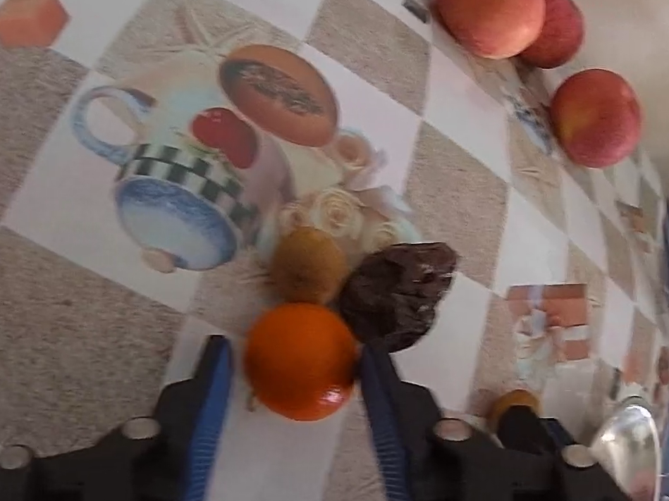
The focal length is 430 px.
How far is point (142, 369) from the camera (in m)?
0.118
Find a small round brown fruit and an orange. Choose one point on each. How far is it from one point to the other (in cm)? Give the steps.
Small round brown fruit: at (309, 270), depth ≈ 13.2 cm
Orange: at (301, 355), depth ≈ 11.3 cm
Offset in the image plane ≈ 2.2 cm
Depth offset = 13.2 - 11.3 = 1.9 cm
Distance = √(offset in the image plane² + depth offset²) = √(2.2² + 1.9²) = 2.9 cm
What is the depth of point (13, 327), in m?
0.103
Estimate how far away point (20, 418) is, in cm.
9.7
